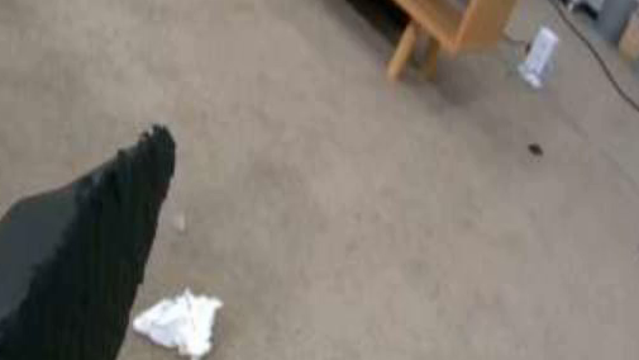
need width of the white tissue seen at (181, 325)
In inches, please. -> Just about 3.0 inches.
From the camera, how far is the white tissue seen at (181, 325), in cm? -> Around 71.9 centimetres.
